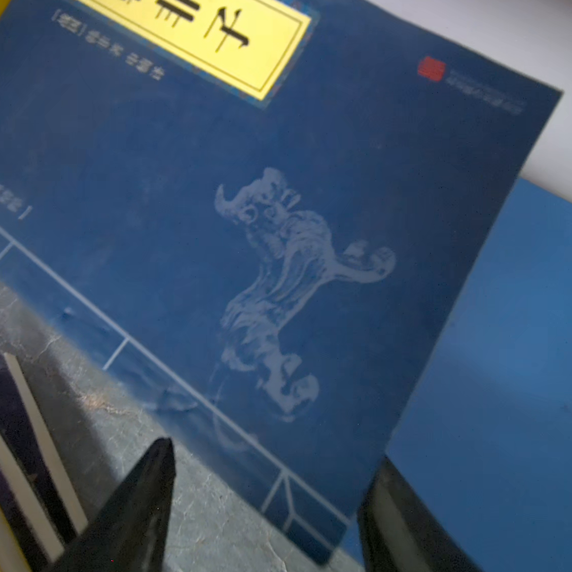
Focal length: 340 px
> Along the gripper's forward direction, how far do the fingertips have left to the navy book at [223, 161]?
4.2 centimetres.
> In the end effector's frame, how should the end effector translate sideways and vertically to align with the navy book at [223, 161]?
Left 0.9 centimetres; up 6.7 centimetres.
